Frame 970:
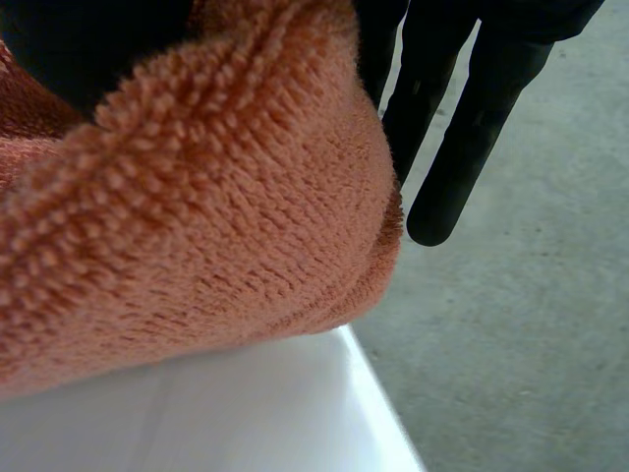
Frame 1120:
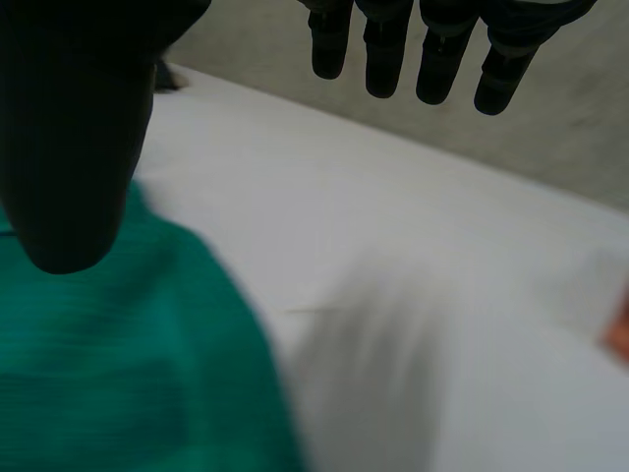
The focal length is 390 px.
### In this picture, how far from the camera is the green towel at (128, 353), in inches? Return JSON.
{"answer_in": 9.2}

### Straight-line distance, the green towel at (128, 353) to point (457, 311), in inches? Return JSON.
{"answer_in": 9.7}

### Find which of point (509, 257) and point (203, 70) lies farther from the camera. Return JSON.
{"answer": "point (203, 70)"}

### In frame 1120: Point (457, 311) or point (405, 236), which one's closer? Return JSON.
{"answer": "point (457, 311)"}

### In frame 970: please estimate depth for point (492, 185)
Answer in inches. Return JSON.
{"answer_in": 20.4}

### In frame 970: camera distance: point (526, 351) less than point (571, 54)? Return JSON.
{"answer": false}

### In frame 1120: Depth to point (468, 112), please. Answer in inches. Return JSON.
{"answer_in": 25.5}

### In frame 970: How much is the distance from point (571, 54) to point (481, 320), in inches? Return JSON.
{"answer_in": 14.8}

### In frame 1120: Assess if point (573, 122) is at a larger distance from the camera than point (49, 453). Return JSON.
{"answer": true}

